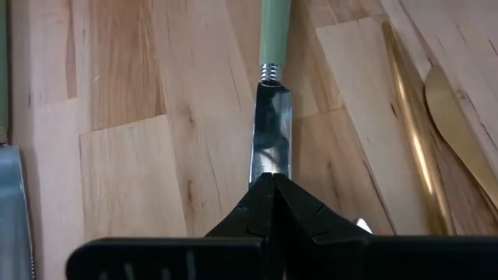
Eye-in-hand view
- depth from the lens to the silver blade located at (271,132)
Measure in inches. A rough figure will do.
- Estimated at 4 inches.
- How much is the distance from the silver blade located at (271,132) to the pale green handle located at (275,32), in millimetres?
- It comes to 48 millimetres.
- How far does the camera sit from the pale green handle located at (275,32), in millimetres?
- The camera is 116 millimetres from the pale green handle located at (275,32).
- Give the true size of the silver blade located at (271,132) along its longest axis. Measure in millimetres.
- close to 38 millimetres
